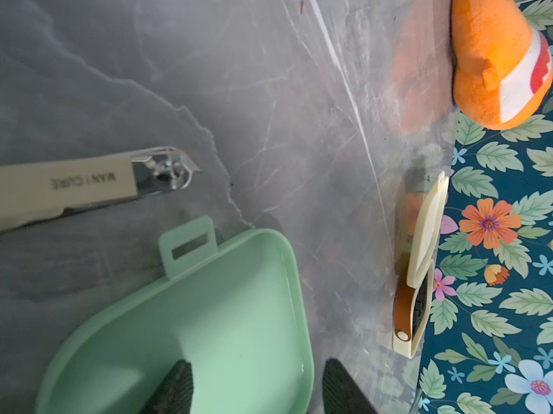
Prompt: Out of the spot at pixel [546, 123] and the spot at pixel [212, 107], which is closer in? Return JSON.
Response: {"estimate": "spot at pixel [212, 107]"}

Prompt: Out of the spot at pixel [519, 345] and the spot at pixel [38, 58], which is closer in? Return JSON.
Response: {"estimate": "spot at pixel [38, 58]"}

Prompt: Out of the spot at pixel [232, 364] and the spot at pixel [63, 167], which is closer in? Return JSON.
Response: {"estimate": "spot at pixel [63, 167]"}

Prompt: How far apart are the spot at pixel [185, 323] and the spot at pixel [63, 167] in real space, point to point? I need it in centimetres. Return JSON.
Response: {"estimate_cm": 6}

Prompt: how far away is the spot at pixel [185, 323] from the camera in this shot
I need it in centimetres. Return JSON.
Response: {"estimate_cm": 10}

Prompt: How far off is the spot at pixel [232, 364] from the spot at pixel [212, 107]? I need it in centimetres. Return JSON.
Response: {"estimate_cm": 10}

